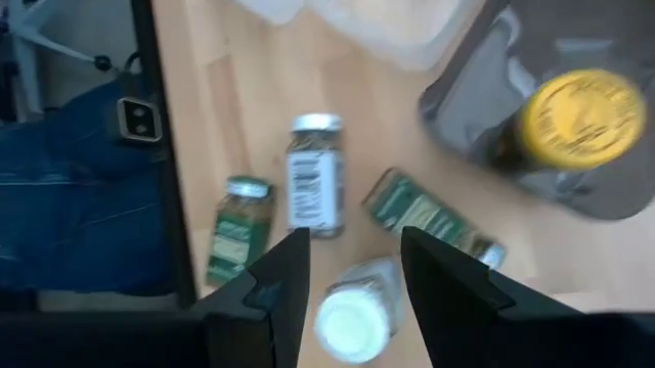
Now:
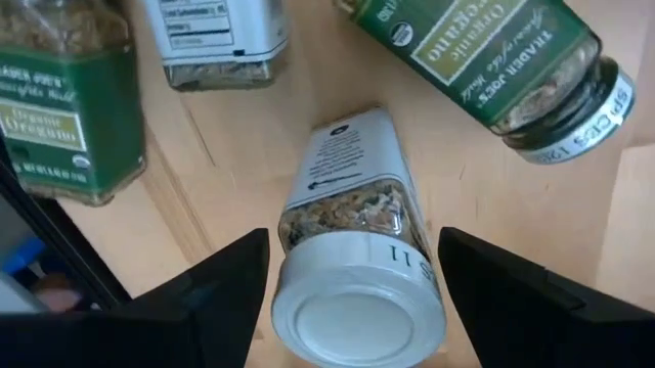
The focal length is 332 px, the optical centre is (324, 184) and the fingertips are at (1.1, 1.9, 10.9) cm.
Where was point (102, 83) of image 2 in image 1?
[259, 233]
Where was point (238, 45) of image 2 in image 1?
[322, 221]
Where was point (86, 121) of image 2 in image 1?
[249, 248]
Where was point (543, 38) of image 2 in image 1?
[449, 225]
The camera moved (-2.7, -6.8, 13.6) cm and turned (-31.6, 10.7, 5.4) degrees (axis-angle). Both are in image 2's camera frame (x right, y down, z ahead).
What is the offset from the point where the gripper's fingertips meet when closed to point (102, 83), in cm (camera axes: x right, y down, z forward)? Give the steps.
In image 1: (259, 233)
Lens distortion: small
Corrected for the turn = (259, 233) rotated by (31.6, -10.7, -5.4) degrees = (179, 49)
Shift in x = 179 - 102 = 77 px
Pixels from centre = 179 - 324 = -145 px
Depth = (focal length * move right - pixels from centre * move ahead) / shift = (332 * (-2.7) - (-145) * 13.6) / 77 = (-896.4 - (-1972)) / 77 = 1075.6 / 77 = 14.0 cm
Right of the camera = (x - centre x) * depth / focal length = (102 - 324) * 14.0 / 332 = -9.4 cm
Down from the camera = (y - centre y) * depth / focal length = (83 - 184) * 14.0 / 332 = -4.3 cm
Offset = (right, down, depth) - fingertips = (-9.4, -4.3, 14.0) - (1.1, 1.9, 10.9) = (-10.5, -6.2, 3.1) cm
Is that point where the fingertips would close? no
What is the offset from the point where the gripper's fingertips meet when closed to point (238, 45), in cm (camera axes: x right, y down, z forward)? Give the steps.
In image 1: (322, 221)
Lens distortion: small, but the parallax is too slight for a reliable depth
Estimated depth ≈ 11.6 cm
Right of the camera = (x - centre x) * depth / focal length = (238 - 324) * 11.6 / 332 = -3.0 cm
Down from the camera = (y - centre y) * depth / focal length = (45 - 184) * 11.6 / 332 = -4.9 cm
Offset = (right, down, depth) - fingertips = (-3.0, -4.9, 11.6) - (1.1, 1.9, 10.9) = (-4.1, -6.8, 0.7) cm
Is that point where the fingertips would close? no
